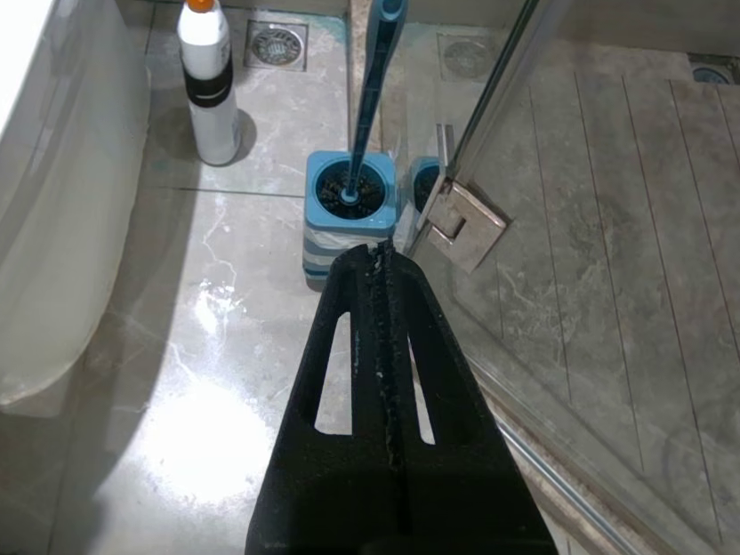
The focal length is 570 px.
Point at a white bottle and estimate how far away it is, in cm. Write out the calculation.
Location: (202, 28)
Endpoints: (184, 72), (232, 65)
Size in the image = √((232 - 184)² + (72 - 65)²) = 49 px
Physical size ≈ 5.8 cm
Distance = focal length × physical size / size in the image = 570 × 5.8 / 49 = 67.5 cm
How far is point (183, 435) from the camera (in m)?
0.692
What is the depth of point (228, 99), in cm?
72.5
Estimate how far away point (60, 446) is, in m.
0.681
